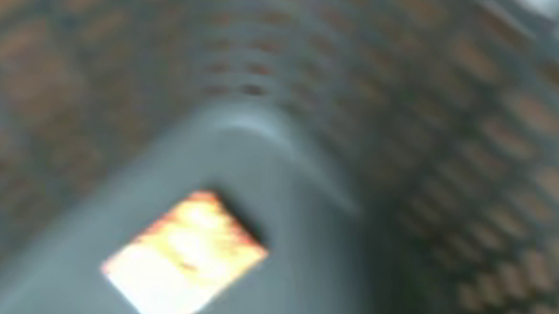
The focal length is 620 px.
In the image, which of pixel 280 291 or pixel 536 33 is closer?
pixel 536 33

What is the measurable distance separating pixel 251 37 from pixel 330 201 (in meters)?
0.118

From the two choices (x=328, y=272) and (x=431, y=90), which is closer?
(x=431, y=90)

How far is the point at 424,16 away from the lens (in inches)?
10.98

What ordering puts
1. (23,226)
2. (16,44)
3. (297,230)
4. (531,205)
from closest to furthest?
(16,44)
(531,205)
(23,226)
(297,230)

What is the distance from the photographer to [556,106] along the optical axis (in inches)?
10.08

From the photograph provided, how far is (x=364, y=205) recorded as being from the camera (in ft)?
1.327

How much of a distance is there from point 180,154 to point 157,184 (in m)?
0.026

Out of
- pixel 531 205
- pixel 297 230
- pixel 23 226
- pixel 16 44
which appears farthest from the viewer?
pixel 297 230

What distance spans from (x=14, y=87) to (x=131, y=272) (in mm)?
152

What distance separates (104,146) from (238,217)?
0.314 ft

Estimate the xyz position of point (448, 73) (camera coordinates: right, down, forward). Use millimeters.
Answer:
(78, -38, 289)

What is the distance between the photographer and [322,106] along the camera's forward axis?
14.97 inches

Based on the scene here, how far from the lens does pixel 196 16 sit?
0.328 metres

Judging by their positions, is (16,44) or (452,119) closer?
(16,44)

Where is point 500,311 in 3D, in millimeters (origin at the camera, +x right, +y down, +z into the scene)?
(126, 88, 344)

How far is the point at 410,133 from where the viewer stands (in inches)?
13.27

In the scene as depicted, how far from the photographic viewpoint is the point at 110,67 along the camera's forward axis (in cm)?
30.2

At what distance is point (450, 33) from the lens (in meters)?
0.273

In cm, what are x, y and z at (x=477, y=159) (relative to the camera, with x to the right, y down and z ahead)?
(9.9, 0.2, 31.0)

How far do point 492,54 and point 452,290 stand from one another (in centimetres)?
17.6

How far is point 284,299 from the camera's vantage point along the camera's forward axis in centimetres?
37.8

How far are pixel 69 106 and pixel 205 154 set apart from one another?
0.124 metres
